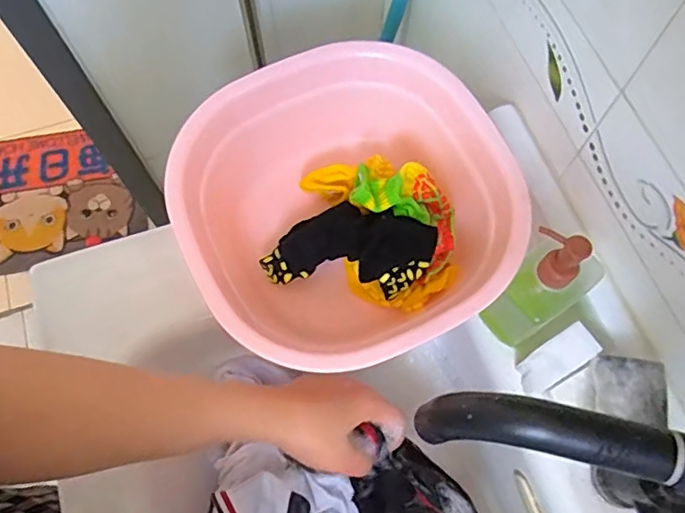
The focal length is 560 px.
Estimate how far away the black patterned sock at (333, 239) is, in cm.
49.5
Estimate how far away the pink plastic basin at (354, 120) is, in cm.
50.1
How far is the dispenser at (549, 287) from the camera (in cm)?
44.6
